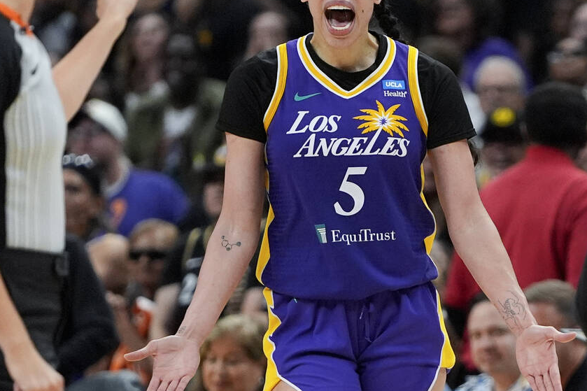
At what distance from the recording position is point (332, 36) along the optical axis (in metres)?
7.98

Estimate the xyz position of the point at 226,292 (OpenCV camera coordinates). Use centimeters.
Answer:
(-21, 30, 791)

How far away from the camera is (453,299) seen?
13.8 meters

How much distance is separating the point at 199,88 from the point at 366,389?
12963 millimetres

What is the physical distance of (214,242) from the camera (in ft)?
26.1

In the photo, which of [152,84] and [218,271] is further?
[152,84]

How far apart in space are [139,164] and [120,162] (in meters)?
2.25

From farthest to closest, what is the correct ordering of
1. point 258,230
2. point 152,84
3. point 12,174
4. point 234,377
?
point 152,84 → point 234,377 → point 258,230 → point 12,174

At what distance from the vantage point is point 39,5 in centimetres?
2553

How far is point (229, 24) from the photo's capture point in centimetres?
2253

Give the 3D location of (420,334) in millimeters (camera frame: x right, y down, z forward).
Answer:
(393, 430, 7844)

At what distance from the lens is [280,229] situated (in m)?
7.91

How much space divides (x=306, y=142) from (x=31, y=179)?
3.69 feet

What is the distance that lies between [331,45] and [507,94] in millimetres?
9417

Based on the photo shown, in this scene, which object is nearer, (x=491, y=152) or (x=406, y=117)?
(x=406, y=117)

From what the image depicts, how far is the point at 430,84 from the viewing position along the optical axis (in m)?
8.04

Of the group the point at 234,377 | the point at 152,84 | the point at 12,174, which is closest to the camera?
the point at 12,174

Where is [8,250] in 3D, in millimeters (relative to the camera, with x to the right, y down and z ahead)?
(-763, 148, 6809)

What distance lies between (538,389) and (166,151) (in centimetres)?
1353

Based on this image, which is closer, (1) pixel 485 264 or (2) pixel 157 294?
(1) pixel 485 264

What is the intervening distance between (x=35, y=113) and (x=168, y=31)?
51.8ft

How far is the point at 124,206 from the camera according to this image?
18.5 meters

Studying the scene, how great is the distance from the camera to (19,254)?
6.84 m
